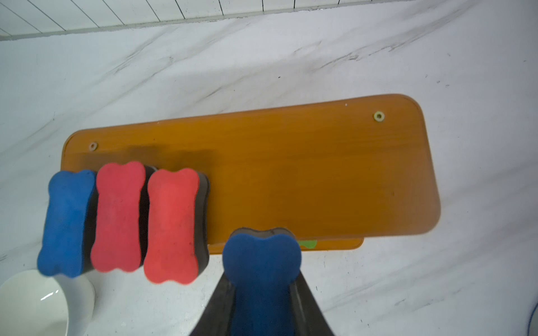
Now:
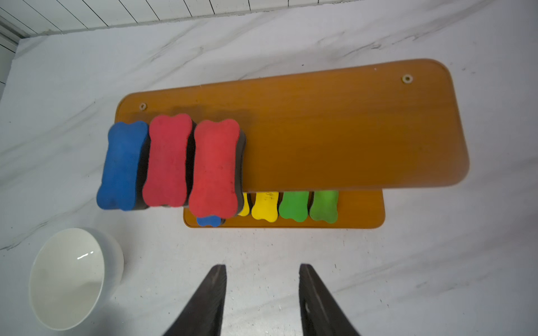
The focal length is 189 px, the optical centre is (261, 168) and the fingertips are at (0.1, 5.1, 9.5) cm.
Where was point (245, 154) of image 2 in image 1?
[209, 201]
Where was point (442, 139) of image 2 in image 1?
[414, 183]
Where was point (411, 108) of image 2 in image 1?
[382, 149]
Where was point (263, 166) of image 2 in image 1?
[229, 215]
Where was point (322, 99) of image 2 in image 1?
[291, 136]
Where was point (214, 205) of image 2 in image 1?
[171, 269]
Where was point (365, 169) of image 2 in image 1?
[337, 217]
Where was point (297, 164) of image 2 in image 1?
[265, 212]
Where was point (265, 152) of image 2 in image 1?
[230, 199]
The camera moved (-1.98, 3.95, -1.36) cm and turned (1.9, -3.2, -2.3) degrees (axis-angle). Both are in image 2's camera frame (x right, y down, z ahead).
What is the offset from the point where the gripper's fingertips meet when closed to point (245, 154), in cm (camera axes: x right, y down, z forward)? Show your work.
Same point in image 1: (209, 201)
Lens distortion: small
Without the rotation = (209, 201) rotated by (-1.9, 3.2, 2.3) degrees = (219, 205)
Parallax in y = 205 − 154 = 51 px
Pixels from centre = 205 − 168 = 37 px
Depth = (focal length × move down − pixels from centre × move ahead) ÷ parallax = (189 × 3.95 − 37 × (-1.36)) ÷ 51 = (746.55 − (-50.32)) ÷ 51 = 796.87 ÷ 51 = 15.6 cm
Right of the camera = (x − centre x) × depth ÷ focal length = (245 − 261) × 15.6 ÷ 189 = -1.3 cm
Down from the camera = (y − centre y) × depth ÷ focal length = (154 − 168) × 15.6 ÷ 189 = -1.2 cm
From the fingertips = (right, down, depth) − fingertips = (-1.3, -1.2, 15.6) − (0.1, 5.1, 9.5) = (-1.4, -6.3, 6.1) cm
Is that point where the fingertips would close? no
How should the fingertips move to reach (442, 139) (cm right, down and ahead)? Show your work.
Same point in image 1: (414, 183)
Lens distortion: small
Without the rotation = (414, 183) rotated by (-1.9, 3.2, 2.3) degrees = (432, 197)
Parallax in y = 197 − 139 = 58 px
Pixels from centre = 197 − 168 = 29 px
Depth = (focal length × move down − pixels from centre × move ahead) ÷ parallax = (189 × 3.95 − 29 × (-1.36)) ÷ 58 = (746.55 − (-39.44)) ÷ 58 = 785.99 ÷ 58 = 13.6 cm
Right of the camera ≈ 13.1 cm
Down from the camera ≈ -1.9 cm
From the fingertips = (right, down, depth) − fingertips = (13.1, -1.9, 13.6) − (0.1, 5.1, 9.5) = (13.0, -7.0, 4.1) cm
Is that point where the fingertips would close? no
